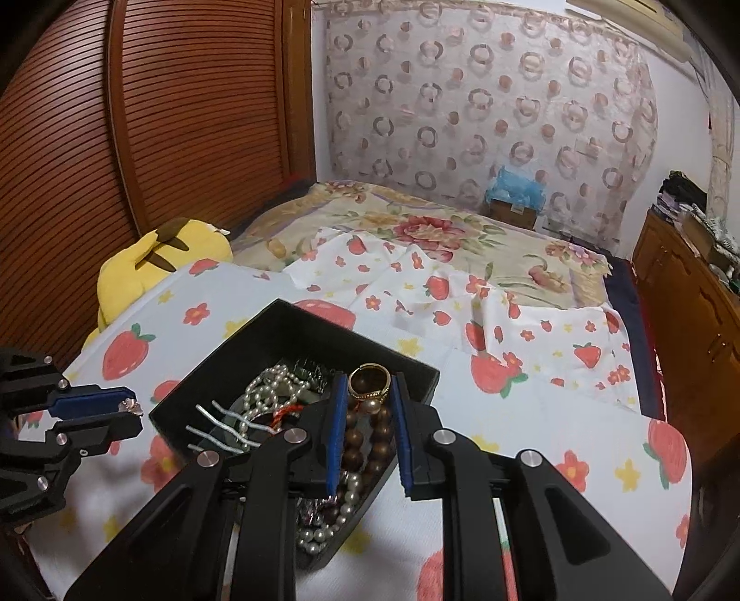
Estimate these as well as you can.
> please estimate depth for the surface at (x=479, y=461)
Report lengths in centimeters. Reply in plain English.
Roughly 6.5 cm from the viewpoint.
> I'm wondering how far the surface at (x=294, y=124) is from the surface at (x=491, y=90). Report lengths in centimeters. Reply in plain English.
Somewhere around 122.2 cm.
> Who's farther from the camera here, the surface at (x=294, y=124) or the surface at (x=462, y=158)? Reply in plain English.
The surface at (x=462, y=158) is deeper.
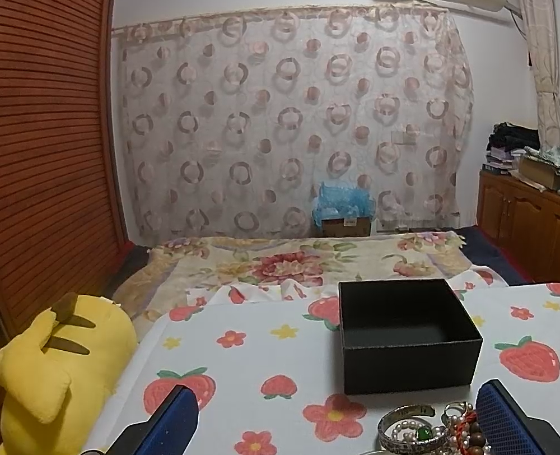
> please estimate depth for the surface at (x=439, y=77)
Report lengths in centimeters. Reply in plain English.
Roughly 195.0 cm from the viewpoint.
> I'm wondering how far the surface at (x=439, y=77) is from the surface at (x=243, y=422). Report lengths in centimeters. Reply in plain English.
Somewhere around 230.6 cm.
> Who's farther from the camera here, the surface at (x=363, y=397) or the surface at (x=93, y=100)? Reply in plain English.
The surface at (x=93, y=100) is deeper.
